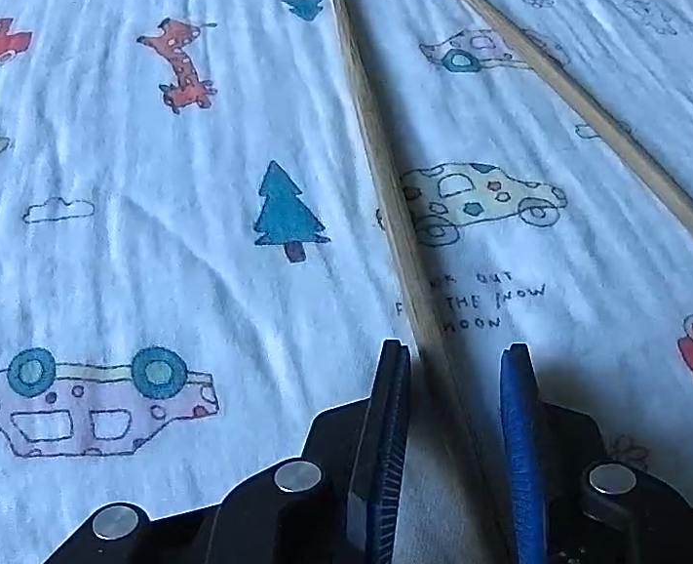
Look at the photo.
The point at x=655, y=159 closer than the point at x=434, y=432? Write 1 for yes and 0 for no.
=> 0
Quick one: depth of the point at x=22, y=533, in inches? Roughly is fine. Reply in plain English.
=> Roughly 4 inches.
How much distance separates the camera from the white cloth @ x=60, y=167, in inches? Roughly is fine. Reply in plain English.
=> It's roughly 6 inches from the lens.
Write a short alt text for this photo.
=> A gripper reaches toward a slim wooden rod lying on fabric with childlike drawings.
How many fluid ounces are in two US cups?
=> Two US cups hold 16 US fluid ounces.
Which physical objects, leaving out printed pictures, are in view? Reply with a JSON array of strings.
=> ["patterned cloth", "wooden stick", "wooden stick", "gripper"]
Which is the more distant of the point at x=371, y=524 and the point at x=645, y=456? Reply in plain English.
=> The point at x=645, y=456 is further away.
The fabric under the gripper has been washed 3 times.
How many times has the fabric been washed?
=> It has been washed 3 times.
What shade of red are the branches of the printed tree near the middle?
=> They're teal, not red.
